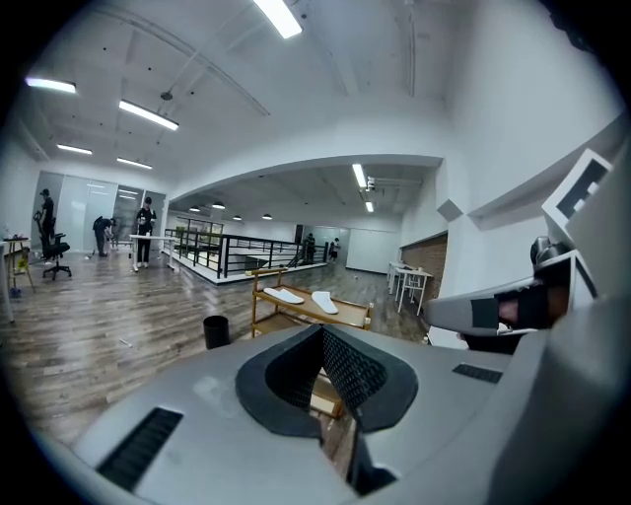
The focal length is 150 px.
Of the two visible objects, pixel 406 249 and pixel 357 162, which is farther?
pixel 406 249

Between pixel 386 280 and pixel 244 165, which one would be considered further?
pixel 386 280

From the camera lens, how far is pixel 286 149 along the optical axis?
6.519 ft

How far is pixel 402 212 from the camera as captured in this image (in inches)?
209.32

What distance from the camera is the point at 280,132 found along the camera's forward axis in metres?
2.05

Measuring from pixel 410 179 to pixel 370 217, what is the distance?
2418mm

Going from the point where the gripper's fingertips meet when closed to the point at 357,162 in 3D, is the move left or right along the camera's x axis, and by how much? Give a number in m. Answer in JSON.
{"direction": "right", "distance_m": 0.482}

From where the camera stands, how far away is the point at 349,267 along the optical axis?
6053 millimetres

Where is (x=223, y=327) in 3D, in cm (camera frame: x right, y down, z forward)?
(-82.3, 65.4, 107.6)

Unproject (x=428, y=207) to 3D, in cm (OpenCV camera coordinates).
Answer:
(212.9, -86.8, 247.7)

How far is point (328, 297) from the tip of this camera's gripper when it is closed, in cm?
79.7

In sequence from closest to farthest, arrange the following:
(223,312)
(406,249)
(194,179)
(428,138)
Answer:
(428,138)
(223,312)
(194,179)
(406,249)

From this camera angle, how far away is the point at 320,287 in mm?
3632

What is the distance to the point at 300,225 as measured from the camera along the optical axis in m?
5.69

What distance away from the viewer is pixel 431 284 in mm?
2217

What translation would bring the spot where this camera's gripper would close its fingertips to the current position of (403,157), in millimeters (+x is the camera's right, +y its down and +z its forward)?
(961, -1141, 1302)

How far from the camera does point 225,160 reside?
8.713 feet

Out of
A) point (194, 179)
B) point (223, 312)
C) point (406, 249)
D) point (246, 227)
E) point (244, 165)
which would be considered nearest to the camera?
point (223, 312)

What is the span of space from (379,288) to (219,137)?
5873 millimetres

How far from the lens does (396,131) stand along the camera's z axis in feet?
4.53

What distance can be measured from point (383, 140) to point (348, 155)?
0.46 metres

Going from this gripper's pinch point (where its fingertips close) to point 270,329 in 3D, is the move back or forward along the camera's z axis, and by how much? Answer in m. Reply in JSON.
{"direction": "forward", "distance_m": 0.736}

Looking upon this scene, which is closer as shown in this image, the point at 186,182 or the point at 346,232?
the point at 186,182

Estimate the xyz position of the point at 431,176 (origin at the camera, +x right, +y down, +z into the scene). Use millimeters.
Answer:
(2117, -1437, 2254)

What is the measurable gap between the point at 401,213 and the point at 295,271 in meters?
4.62

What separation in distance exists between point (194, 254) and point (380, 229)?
612.0 centimetres

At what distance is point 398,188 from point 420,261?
7.867ft
